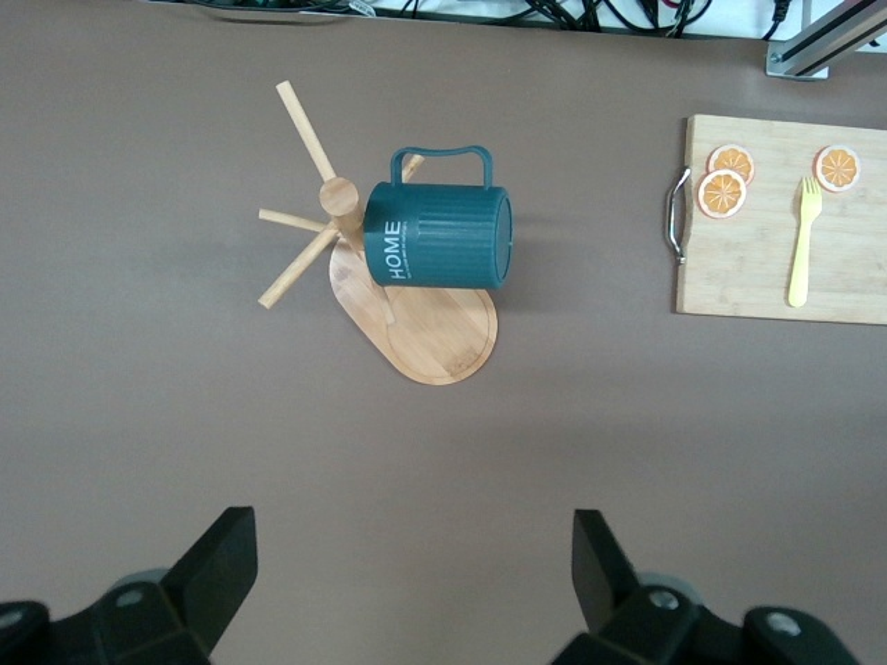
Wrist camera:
Input: What is the projected distance from the fingertips to the dark teal cup along the approach direction?
Output: 22.6cm
Input: Distance and direction, both horizontal and vertical, from the gripper's aim to the dark teal cup?
Output: 0.7cm to the right and 11.5cm up
